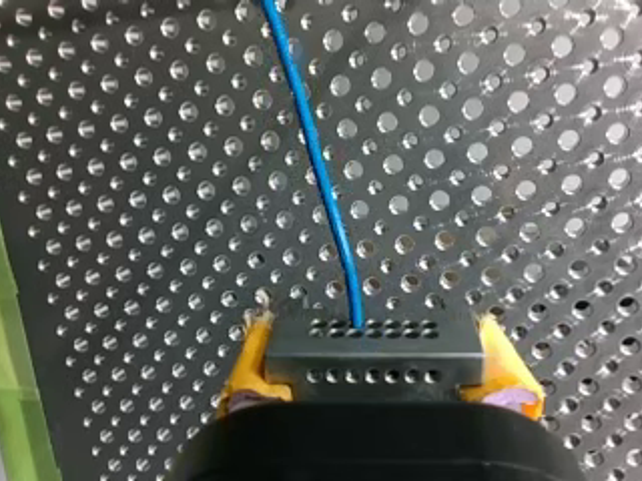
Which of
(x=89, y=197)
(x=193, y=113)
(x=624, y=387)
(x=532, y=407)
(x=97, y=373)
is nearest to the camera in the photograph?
(x=532, y=407)

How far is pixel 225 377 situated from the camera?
0.34 meters

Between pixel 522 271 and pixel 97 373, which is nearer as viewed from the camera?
pixel 522 271

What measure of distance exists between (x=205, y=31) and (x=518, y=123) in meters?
0.15

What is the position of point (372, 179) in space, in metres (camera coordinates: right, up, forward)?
(0.025, 0.030, 0.294)

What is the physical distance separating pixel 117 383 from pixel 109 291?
0.06 m

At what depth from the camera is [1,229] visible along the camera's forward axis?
0.36m

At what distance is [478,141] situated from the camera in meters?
0.28

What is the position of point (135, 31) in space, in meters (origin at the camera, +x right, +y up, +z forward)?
(-0.091, 0.104, 0.311)

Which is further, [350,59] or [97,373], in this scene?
[97,373]

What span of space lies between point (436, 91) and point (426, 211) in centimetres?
5.6

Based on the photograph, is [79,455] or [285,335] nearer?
[285,335]

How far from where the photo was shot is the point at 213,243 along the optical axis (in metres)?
0.33

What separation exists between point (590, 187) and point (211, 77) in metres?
0.19

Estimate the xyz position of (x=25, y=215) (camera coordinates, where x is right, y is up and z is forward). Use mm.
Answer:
(-167, 14, 356)

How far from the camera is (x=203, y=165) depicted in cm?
31.8

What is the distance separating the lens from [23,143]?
0.35 m

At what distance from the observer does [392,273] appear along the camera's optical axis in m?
0.30

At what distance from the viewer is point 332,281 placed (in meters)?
0.31

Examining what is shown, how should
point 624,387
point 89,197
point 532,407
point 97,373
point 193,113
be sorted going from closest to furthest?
point 532,407 → point 624,387 → point 193,113 → point 89,197 → point 97,373

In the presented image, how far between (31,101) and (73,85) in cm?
2.7

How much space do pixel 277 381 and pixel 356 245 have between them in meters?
0.20

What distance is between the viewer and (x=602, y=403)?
28.8cm
